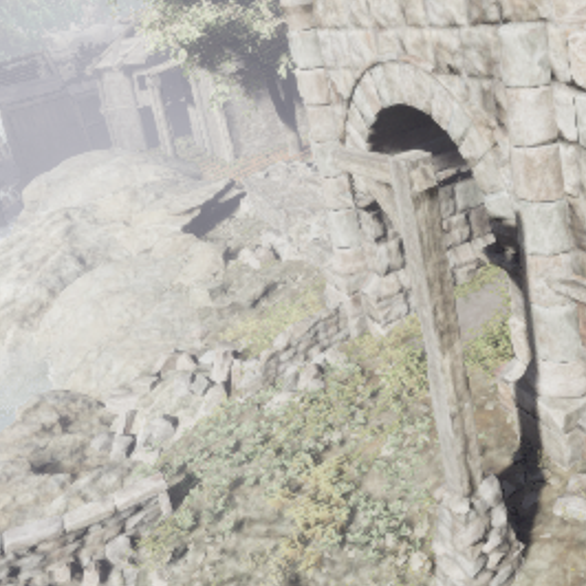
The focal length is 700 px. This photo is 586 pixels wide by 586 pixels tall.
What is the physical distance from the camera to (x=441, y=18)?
802 centimetres

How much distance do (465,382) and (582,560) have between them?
236cm

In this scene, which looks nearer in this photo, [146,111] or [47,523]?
[47,523]

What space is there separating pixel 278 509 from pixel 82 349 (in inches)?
392

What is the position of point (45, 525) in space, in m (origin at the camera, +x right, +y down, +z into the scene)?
(-3.23, 3.10, 11.41)

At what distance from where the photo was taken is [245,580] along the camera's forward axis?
10.1 metres

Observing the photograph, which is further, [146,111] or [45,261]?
[146,111]

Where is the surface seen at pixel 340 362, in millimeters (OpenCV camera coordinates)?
(917, 1155, 12743)

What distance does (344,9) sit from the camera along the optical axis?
1021cm

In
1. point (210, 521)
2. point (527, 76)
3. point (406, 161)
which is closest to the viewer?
point (406, 161)

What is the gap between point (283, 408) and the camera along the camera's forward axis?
12.4 metres

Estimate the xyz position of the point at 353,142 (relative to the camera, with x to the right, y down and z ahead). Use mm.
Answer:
(1005, -2472, 11325)

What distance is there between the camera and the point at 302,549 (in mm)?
9906

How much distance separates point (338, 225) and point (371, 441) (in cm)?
400

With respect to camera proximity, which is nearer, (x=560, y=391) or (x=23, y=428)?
(x=560, y=391)

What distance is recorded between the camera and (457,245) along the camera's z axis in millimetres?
13051

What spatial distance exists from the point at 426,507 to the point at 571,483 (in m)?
1.92

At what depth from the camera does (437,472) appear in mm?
9421

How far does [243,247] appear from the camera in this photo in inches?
827

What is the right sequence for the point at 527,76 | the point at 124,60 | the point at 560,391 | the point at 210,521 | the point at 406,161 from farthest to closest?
the point at 124,60
the point at 210,521
the point at 560,391
the point at 527,76
the point at 406,161

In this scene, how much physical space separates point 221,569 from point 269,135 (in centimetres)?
2856

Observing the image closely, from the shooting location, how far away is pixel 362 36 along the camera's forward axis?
10.0m

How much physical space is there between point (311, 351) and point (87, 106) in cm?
5585
